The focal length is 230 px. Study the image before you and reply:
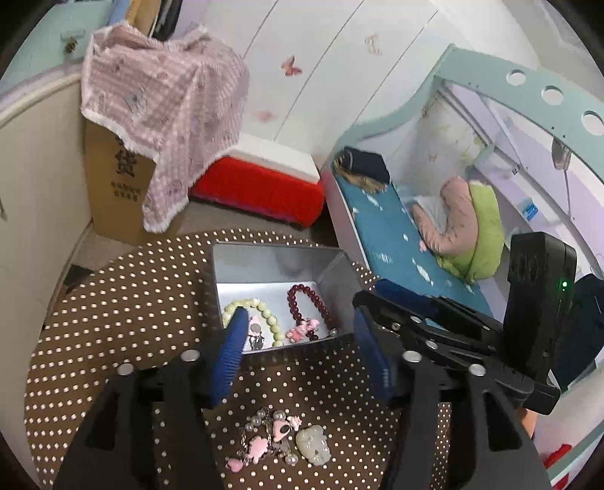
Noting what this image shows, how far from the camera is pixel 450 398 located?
6.1 centimetres

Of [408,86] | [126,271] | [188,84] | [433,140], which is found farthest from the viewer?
[433,140]

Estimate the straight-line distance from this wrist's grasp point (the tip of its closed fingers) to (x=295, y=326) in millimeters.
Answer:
119

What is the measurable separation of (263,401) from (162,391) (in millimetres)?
147

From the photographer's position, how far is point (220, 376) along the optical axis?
0.069m

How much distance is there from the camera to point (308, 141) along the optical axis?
1416 millimetres

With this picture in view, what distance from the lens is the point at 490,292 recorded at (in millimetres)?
1314

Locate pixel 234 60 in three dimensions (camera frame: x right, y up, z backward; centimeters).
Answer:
(-31.1, 87.8, -76.2)

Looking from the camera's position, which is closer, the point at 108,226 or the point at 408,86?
the point at 108,226

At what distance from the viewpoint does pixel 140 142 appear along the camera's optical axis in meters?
0.510

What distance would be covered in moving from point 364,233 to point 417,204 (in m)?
0.678

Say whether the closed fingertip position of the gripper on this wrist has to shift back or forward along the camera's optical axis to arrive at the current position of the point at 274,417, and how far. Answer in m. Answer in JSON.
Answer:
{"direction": "forward", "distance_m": 0.032}

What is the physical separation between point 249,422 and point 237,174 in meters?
1.173

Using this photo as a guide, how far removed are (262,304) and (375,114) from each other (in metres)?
1.510

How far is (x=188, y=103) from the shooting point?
1.636 ft

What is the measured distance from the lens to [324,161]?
1.536 metres

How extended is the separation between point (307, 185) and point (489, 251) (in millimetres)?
1202

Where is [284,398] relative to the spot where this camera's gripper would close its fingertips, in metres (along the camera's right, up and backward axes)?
(-0.017, -0.100, -0.056)

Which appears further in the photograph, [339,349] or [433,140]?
[433,140]

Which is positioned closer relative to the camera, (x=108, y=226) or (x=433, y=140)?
(x=108, y=226)

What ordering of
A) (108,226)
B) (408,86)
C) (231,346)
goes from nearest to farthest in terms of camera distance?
(231,346) < (108,226) < (408,86)

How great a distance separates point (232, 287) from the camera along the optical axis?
0.783ft

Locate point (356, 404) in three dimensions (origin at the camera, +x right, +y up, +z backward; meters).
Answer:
(0.058, -0.164, -0.210)

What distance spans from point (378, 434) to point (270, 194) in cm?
124.0

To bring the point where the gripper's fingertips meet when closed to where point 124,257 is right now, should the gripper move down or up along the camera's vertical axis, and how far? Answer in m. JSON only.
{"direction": "up", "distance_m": 0.030}

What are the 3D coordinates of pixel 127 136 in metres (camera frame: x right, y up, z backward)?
(-0.527, 0.351, -0.490)

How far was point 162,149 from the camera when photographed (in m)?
0.532
